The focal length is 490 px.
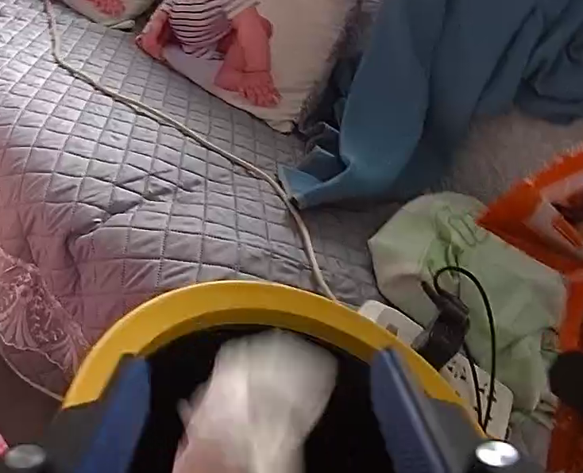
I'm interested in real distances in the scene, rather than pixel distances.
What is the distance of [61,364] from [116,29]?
0.698 meters

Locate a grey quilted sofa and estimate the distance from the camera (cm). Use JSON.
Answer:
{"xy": [68, 144], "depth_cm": 51.5}

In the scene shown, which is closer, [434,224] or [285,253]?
[285,253]

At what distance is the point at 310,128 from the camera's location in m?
0.797

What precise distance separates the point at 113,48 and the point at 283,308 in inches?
28.03

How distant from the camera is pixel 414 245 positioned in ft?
1.826

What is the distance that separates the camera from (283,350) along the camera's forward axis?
0.969 ft

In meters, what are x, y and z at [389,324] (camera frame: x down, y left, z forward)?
(0.085, -0.096, 0.465)

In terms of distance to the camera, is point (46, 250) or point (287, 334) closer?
point (287, 334)

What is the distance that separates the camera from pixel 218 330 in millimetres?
287

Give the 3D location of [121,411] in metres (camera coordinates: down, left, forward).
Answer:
(0.038, 0.037, 0.097)

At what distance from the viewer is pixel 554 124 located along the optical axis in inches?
28.73

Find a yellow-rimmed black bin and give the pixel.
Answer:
[100, 382]

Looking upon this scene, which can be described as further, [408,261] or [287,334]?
[408,261]

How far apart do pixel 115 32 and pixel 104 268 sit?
636 millimetres

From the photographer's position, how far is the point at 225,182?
0.612 meters

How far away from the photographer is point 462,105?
73.6 cm

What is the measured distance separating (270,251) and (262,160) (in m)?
0.225

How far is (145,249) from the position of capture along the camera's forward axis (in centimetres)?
45.6

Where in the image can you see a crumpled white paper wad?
[244, 461]
